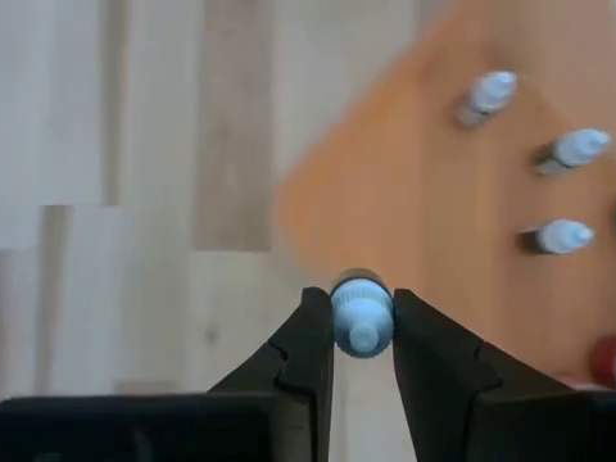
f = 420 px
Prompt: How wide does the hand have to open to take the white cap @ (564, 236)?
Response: 0.7 in

